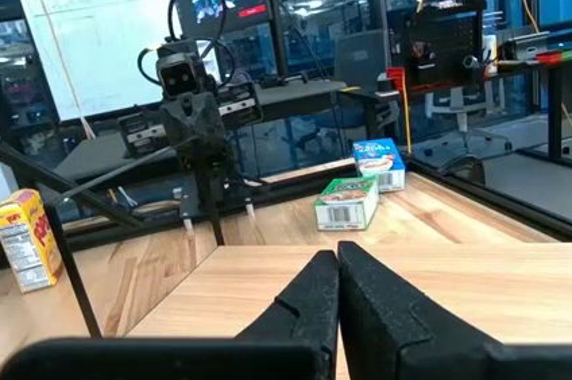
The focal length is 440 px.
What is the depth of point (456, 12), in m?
2.33
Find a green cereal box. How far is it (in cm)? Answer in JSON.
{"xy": [347, 202], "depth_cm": 61.5}
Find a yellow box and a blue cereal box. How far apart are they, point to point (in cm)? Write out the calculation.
Yellow box: pixel (20, 218), depth ≈ 55.9 cm
Blue cereal box: pixel (377, 158), depth ≈ 73.6 cm
Gap across the image ≈ 49.3 cm
Depth gap = 73.6 - 55.9 = 17.7 cm
Distance = √(gap across the image² + depth gap²) = √(49.3² + 17.7²) = 52.4 cm
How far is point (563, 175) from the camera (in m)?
2.96
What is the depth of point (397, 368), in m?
0.06
